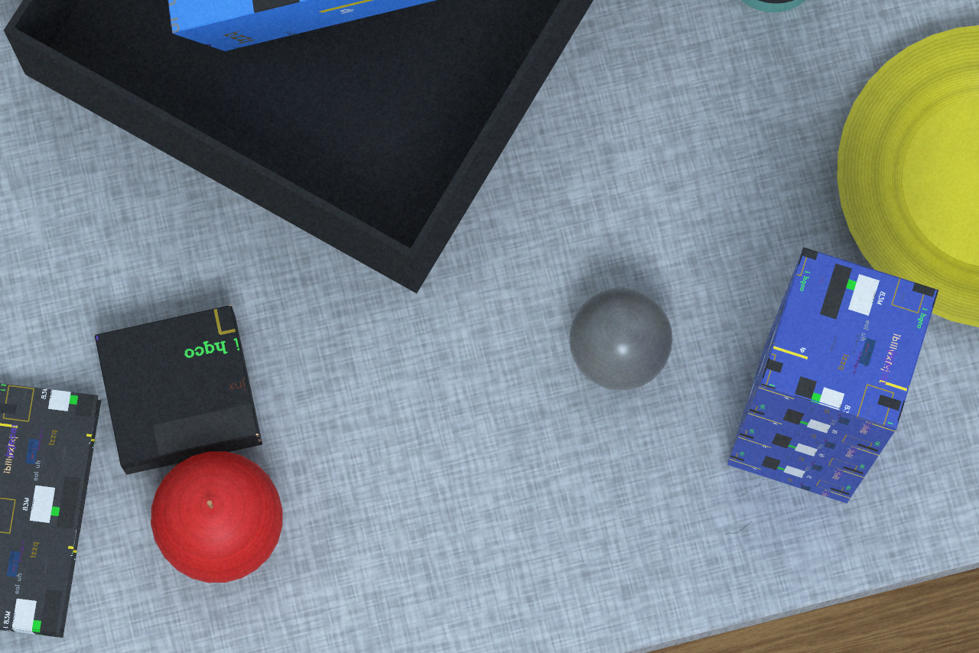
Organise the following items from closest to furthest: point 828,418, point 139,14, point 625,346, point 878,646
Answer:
point 828,418, point 625,346, point 139,14, point 878,646

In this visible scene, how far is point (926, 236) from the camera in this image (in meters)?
1.621

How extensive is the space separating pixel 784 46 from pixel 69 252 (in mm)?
425

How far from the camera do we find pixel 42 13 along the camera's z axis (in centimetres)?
160.8

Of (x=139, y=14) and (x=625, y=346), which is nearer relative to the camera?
(x=625, y=346)

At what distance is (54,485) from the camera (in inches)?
62.11

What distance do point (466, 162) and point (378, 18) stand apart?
14.0cm

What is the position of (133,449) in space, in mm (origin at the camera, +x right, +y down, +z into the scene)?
(-194, 67, 1567)

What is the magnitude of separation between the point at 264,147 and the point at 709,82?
257mm

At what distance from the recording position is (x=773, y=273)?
5.316 feet

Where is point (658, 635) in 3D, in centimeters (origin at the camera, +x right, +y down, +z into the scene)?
(9.3, 16.9, 157.1)

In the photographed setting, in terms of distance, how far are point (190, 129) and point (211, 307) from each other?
0.362 feet

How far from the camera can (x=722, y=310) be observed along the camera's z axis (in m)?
1.615

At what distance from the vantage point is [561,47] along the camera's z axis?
163.8 centimetres

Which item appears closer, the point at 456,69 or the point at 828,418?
the point at 828,418

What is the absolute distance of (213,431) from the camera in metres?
1.570

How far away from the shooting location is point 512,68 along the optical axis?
1.646 metres
